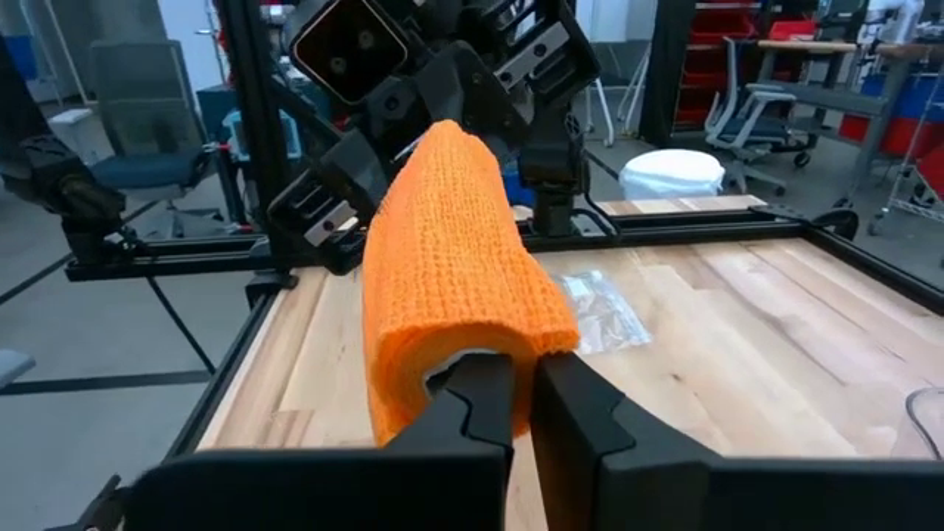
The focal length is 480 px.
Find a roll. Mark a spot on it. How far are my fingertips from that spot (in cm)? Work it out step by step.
Where the fingertips would meet: at (521, 349), depth ≈ 10.9 cm
Roll: at (463, 295), depth ≈ 9.1 cm
Ahead = object depth - fingertip depth = 9.1 - 10.9 = -1.8 cm
Right of the fingertips ≈ -1.3 cm
Down from the fingertips ≈ -1.3 cm
Total distance = sqrt(ahead^2 + right^2 + down^2) = sqrt((-1.8)^2 + (-1.3)^2 + (-1.3)^2) = 2.6 cm
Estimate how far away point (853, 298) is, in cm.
53.5
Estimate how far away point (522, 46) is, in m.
0.229
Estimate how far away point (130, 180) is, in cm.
233.6
